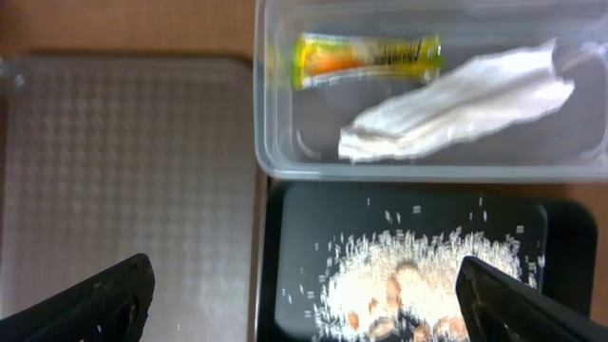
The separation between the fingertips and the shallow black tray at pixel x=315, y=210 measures 21 cm.
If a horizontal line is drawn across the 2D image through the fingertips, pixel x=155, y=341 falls below it.
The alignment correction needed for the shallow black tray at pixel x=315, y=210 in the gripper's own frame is 1 cm to the right and 9 cm down.
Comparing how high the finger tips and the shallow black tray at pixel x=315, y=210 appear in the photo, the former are lower.
